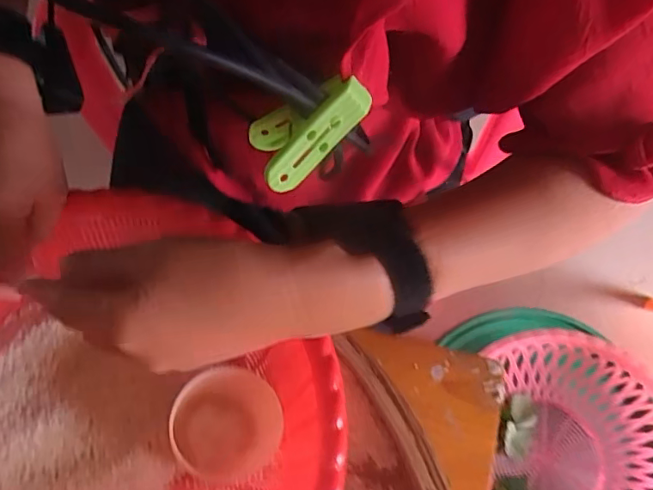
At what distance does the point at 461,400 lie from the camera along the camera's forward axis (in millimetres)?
467

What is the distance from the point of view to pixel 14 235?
36.6 cm

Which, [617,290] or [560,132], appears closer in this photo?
[560,132]

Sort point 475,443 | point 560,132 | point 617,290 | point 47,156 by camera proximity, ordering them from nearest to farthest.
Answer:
point 560,132 → point 47,156 → point 475,443 → point 617,290

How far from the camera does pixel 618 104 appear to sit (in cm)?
24.4

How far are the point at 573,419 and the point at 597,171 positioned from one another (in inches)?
18.86

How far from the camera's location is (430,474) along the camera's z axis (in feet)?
1.330

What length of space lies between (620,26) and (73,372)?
43.7 cm

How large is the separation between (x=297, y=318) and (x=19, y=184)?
0.794 ft

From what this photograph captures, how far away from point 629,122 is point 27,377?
46.2 cm

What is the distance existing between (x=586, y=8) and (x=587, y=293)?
104.4cm

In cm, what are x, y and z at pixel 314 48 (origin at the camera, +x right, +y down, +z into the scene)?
(-0.5, -8.5, 23.0)

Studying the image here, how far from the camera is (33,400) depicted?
16.68 inches

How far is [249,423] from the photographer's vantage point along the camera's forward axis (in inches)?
17.30

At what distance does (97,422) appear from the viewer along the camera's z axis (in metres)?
0.419

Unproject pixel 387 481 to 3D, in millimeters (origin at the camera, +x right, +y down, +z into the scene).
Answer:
(50, 197, 440)

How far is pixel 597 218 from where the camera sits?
11.27 inches

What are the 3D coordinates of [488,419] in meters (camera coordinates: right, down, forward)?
(0.141, 0.151, 0.459)

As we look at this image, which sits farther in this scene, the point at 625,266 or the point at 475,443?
the point at 625,266

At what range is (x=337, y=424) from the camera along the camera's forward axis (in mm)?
343

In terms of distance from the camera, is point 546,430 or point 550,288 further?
point 550,288

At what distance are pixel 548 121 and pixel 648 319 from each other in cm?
92.9

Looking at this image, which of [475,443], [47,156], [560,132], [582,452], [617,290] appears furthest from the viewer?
[617,290]
